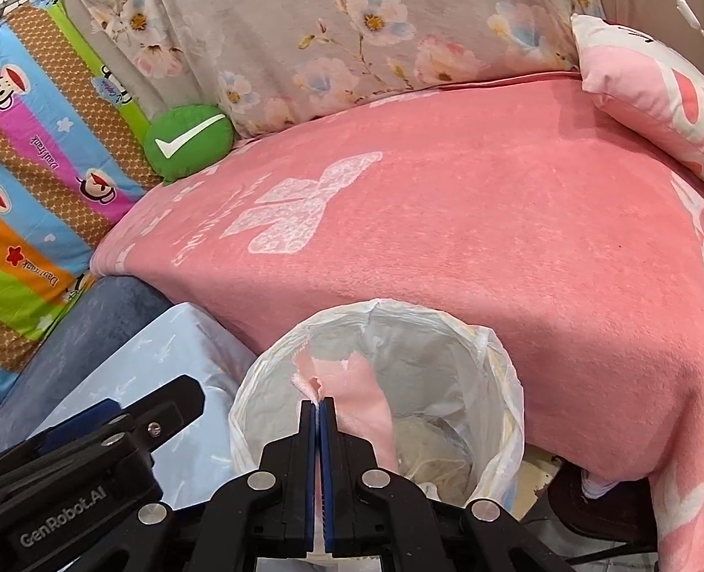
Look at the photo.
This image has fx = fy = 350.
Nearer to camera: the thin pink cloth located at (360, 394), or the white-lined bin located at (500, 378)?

thin pink cloth

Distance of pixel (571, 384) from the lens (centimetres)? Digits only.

25.8

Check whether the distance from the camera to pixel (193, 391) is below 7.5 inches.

yep

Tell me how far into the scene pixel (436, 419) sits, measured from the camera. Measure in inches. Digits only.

16.0

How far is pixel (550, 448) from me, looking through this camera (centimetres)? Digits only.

32.3

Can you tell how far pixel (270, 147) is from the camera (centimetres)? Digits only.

89.6

